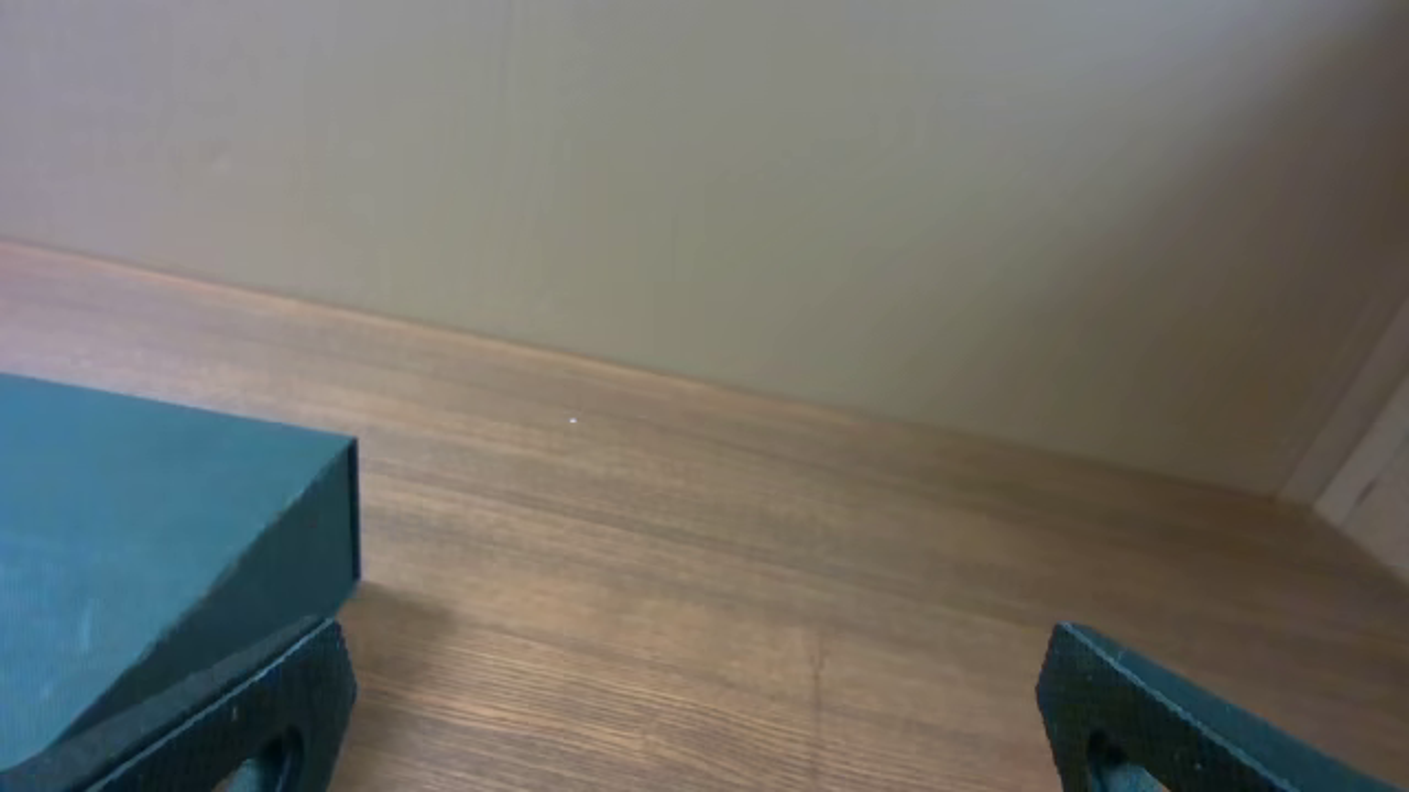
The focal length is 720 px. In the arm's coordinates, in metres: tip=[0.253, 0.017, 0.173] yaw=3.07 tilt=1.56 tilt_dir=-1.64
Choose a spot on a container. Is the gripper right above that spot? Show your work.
Container: pixel (153, 540)
Going straight down, the gripper lands: below the image
Offset right in the image ≈ -0.167 m
Offset up in the image ≈ 0.120 m
Image right, in the arm's axes = (cos(yaw), sin(yaw)) = (cos(3.07), sin(3.07)) = (-0.997, 0.072)
Image up, in the arm's axes = (-sin(yaw), cos(yaw)) = (-0.072, -0.997)
Move = offset right · image right + offset up · image up = -0.167 · (-0.997, 0.072) + 0.120 · (-0.072, -0.997) = (0.158, -0.132) m
New position = tip + move = (0.253, 0.017) + (0.158, -0.132) = (0.411, -0.115) m
Distance to move = √(0.158² + (-0.132)²) = 0.206 m
Lined up (within 0.02 m)? 0.206 ≥ 0.02, so no
